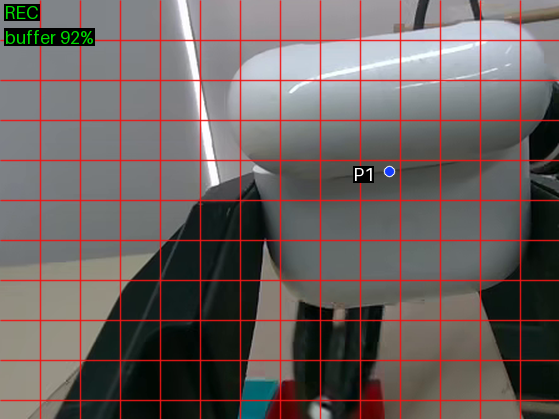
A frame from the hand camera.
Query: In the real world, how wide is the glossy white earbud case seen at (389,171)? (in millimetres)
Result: 49
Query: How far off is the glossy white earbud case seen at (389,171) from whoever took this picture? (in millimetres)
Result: 86
